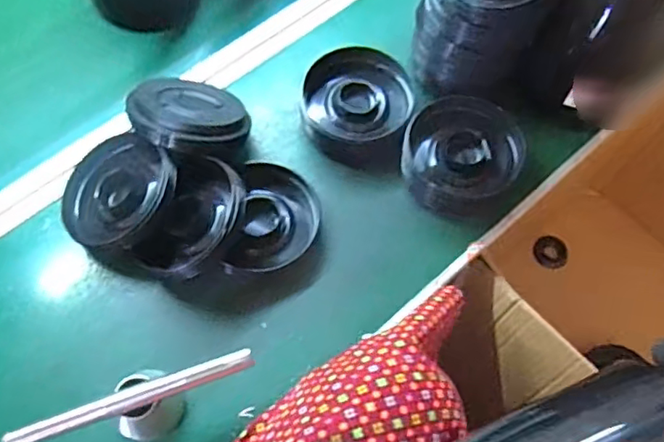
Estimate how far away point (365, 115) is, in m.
0.605
